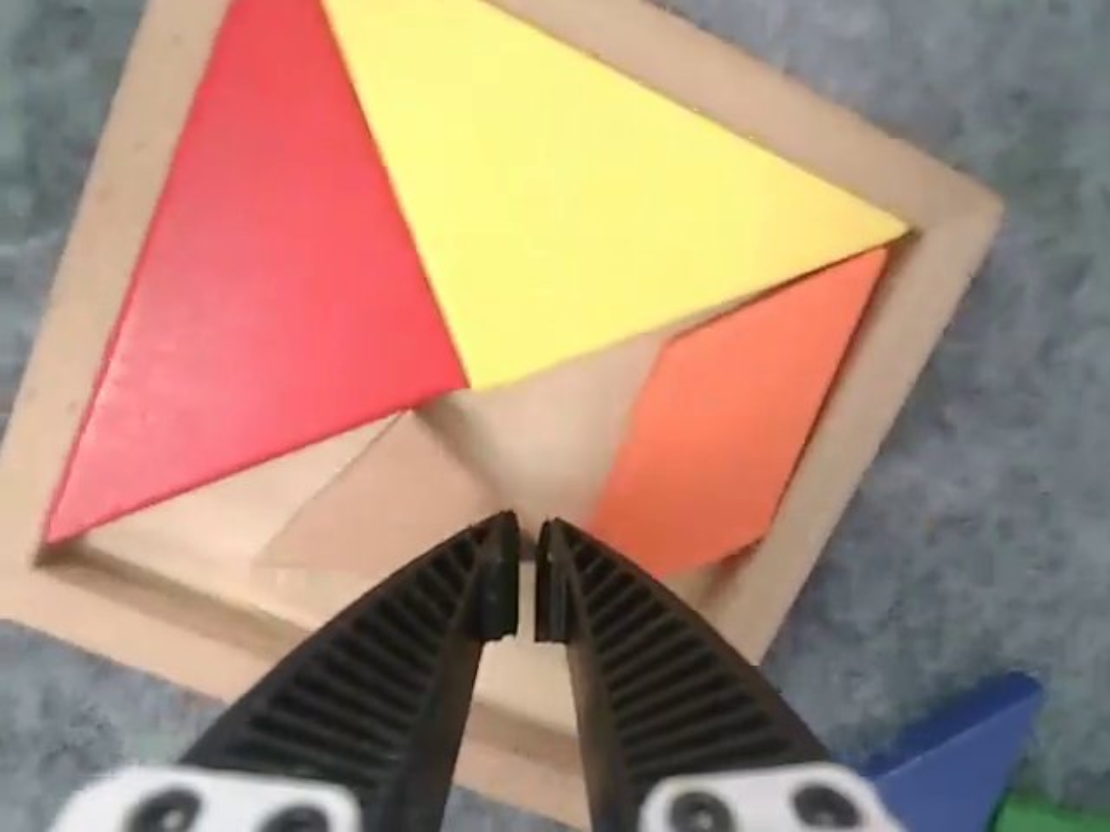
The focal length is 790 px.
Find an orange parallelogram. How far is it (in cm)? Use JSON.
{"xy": [737, 418], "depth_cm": 11.8}
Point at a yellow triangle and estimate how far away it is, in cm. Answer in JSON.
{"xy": [573, 193], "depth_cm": 11.0}
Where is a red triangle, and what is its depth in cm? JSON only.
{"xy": [262, 347], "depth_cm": 11.3}
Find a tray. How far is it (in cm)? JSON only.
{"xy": [894, 347], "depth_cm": 11.7}
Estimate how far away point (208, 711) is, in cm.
13.1
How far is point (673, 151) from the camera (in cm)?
10.9
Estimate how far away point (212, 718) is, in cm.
13.2
